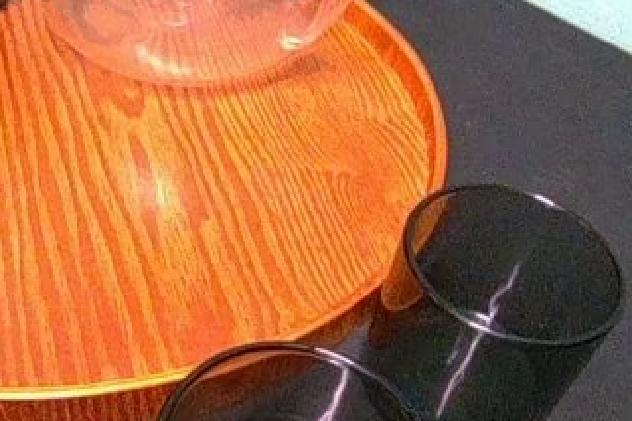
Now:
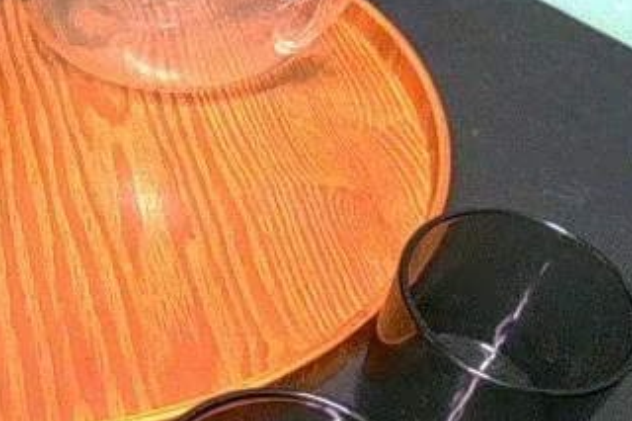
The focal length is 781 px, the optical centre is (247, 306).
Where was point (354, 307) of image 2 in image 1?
[359, 279]
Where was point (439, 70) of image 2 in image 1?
[435, 66]
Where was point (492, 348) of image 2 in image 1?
[487, 318]
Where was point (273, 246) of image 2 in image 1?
[282, 225]
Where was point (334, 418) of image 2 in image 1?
[347, 363]
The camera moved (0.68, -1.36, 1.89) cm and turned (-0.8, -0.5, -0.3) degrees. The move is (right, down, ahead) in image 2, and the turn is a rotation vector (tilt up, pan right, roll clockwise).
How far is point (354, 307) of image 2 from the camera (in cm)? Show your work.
Same point in image 1: (359, 279)
Lens distortion: small
With the camera's turn undone = (359, 279) rotated by (0.8, 0.5, 0.3) degrees = (366, 269)
Disparity in y = 269 - 307 = -38 px
Pixels from centre = 269 - 306 = -37 px
Depth = (focal length × move down - pixels from centre × move ahead) / disparity = (781 × (-1.36) - (-37) × 1.89) / (-38) = (-1062.16 - (-69.93)) / (-38) = -992.23 / (-38) = 26.1 cm
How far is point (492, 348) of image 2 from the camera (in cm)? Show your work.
Same point in image 1: (487, 318)
Lens distortion: small
With the camera's turn undone = (487, 318) rotated by (0.8, 0.5, 0.3) degrees = (494, 308)
Disparity in y = 308 - 348 = -40 px
Pixels from centre = 308 - 306 = 2 px
Depth = (focal length × move down - pixels from centre × move ahead) / disparity = (781 × (-1.36) - 2 × 1.89) / (-40) = (-1062.16 - 3.78) / (-40) = -1065.94 / (-40) = 26.6 cm
